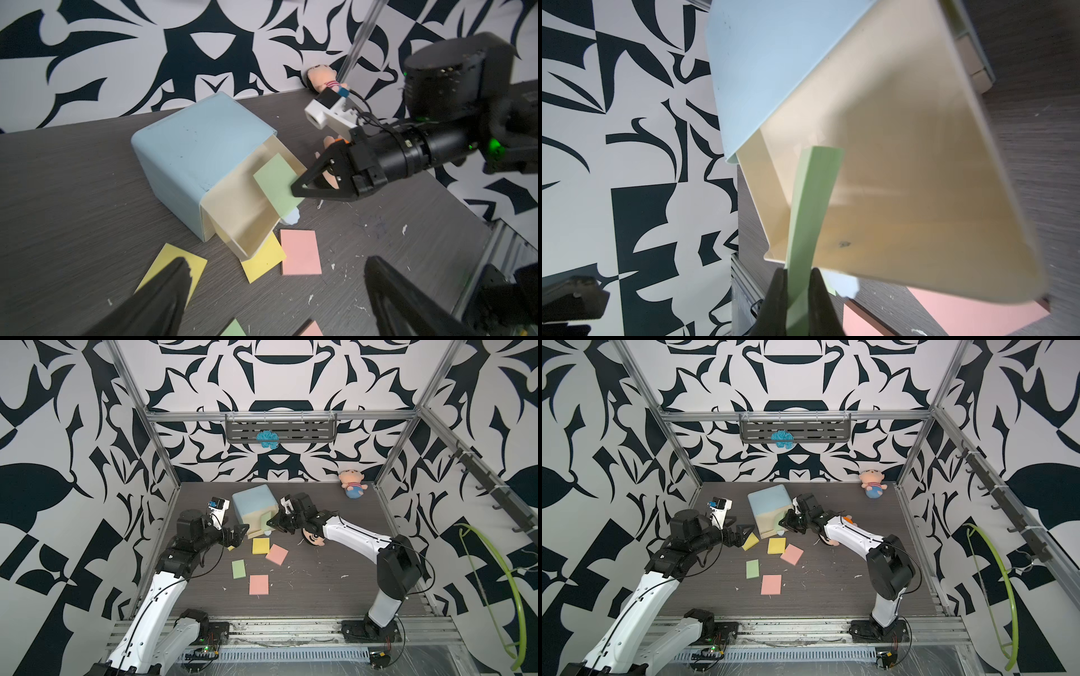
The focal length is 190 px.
the knob at x=291, y=218 side-to-side offset:
right 2.6 cm
